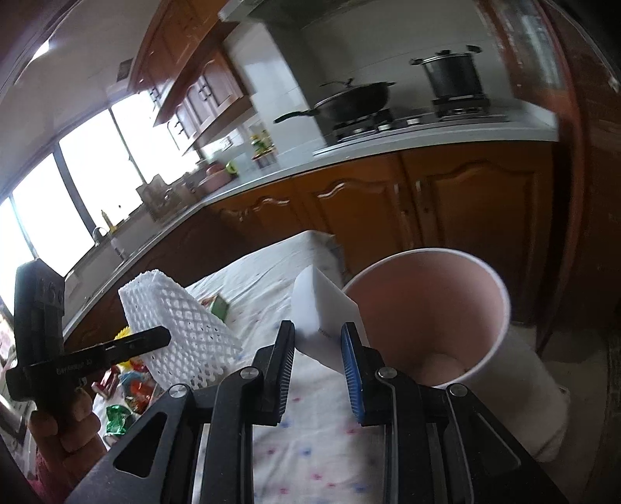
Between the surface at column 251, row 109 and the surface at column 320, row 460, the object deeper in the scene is the surface at column 251, row 109.
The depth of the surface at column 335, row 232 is 97 centimetres.
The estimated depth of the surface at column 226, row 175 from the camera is 186 centimetres.
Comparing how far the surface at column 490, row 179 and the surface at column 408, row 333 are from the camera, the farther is the surface at column 490, row 179.
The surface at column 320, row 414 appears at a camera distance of 20 centimetres.
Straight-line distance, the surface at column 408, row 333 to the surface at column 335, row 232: 65 centimetres.
